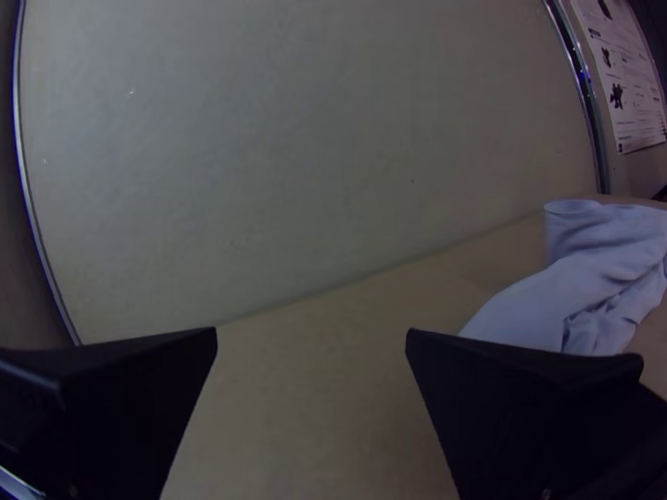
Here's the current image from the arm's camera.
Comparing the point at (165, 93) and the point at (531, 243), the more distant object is the point at (531, 243).
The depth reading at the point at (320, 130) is 55 centimeters.
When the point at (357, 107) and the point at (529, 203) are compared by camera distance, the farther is the point at (529, 203).
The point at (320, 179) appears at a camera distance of 56 centimeters.
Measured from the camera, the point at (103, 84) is 41 centimeters away.
